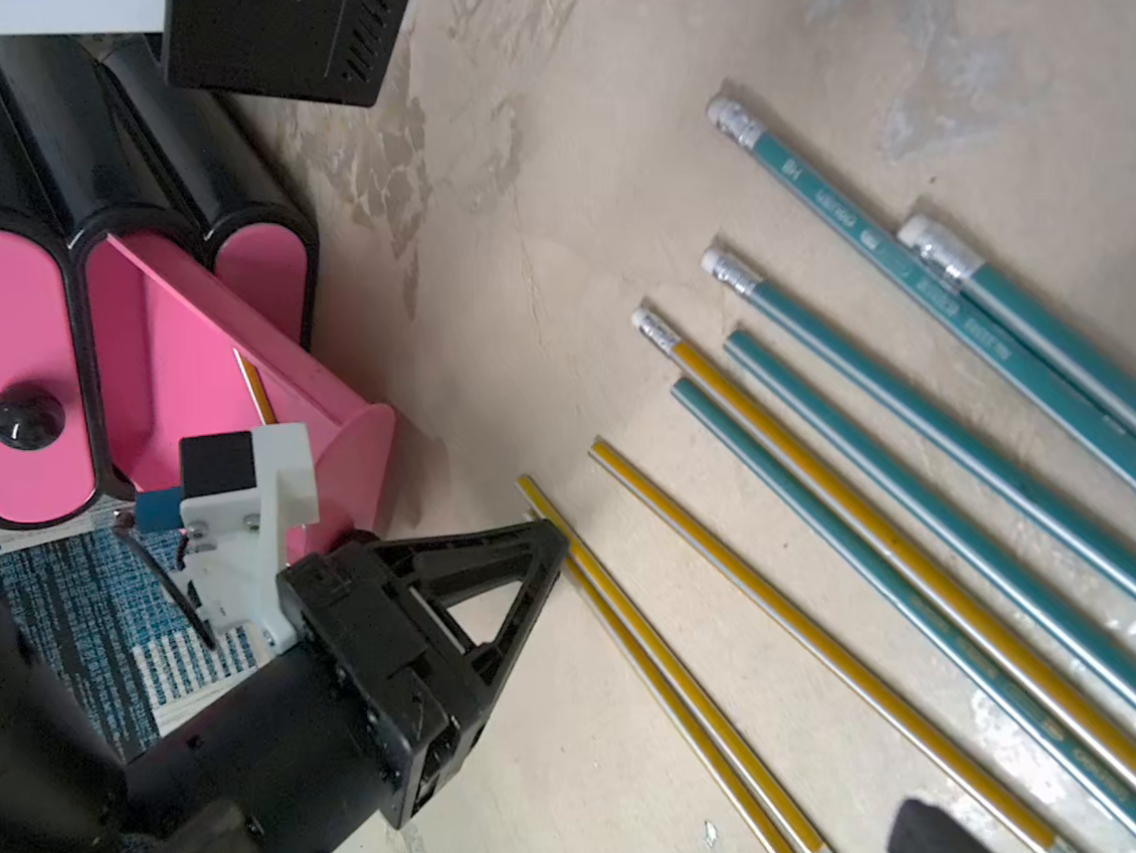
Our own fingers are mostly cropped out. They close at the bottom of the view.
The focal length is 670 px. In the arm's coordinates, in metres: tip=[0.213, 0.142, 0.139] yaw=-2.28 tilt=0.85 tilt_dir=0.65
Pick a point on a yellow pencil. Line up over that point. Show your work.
Yellow pencil: at (751, 765)
Spot straight below the gripper: (928, 582)
Gap right in the picture ≈ -0.049 m
Gap up in the picture ≈ -0.087 m
Picture right, in the arm's axes = (cos(yaw), sin(yaw)) = (cos(-2.28), sin(-2.28)) = (-0.651, -0.759)
Picture up, in the arm's axes = (-sin(yaw), cos(yaw)) = (0.759, -0.651)
Move = gap right × picture right + gap up × picture up = -0.049 × (-0.651, -0.759) + (-0.087) × (0.759, -0.651) = (-0.034, 0.094) m
Goal = tip + move = (0.213, 0.142) + (-0.034, 0.094) = (0.179, 0.236) m
Length of the move = √((-0.034)² + 0.094²) = 0.100 m
Lined up to begin with (within 0.02 m)? 0.100 ≥ 0.02, so no
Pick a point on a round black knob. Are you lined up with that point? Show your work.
Round black knob: at (28, 413)
Spot straight below the gripper: (928, 582)
Gap right in the picture ≈ -0.370 m
Gap up in the picture ≈ -0.001 m
Picture right, in the arm's axes = (cos(yaw), sin(yaw)) = (cos(-2.28), sin(-2.28)) = (-0.651, -0.759)
Picture up, in the arm's axes = (-sin(yaw), cos(yaw)) = (0.759, -0.651)
Move = gap right × picture right + gap up × picture up = -0.370 × (-0.651, -0.759) + (-0.001) × (0.759, -0.651) = (0.240, 0.281) m
Goal = tip + move = (0.213, 0.142) + (0.240, 0.281) = (0.453, 0.423) m
Length of the move = √(0.240² + 0.281²) = 0.370 m
Lined up (within 0.02 m)? 0.370 ≥ 0.02, so no
